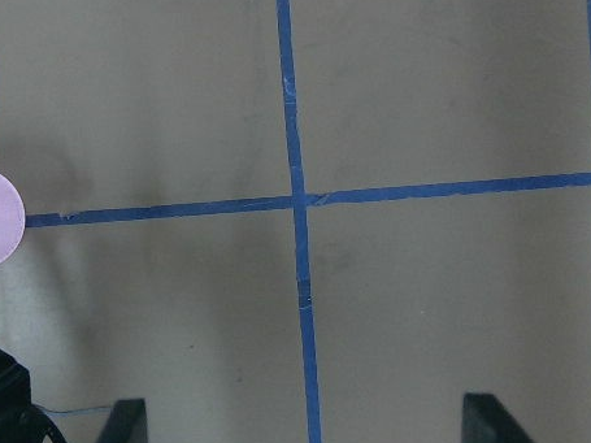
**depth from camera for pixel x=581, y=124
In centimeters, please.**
About 48.4 centimeters.

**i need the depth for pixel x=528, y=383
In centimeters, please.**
About 49.7 centimeters from the camera.

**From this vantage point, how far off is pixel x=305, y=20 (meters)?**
Maybe 0.470 meters.

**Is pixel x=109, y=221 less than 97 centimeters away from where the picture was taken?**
Yes.

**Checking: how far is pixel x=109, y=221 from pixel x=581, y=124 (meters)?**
They're about 0.379 meters apart.

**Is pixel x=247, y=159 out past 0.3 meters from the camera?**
Yes.

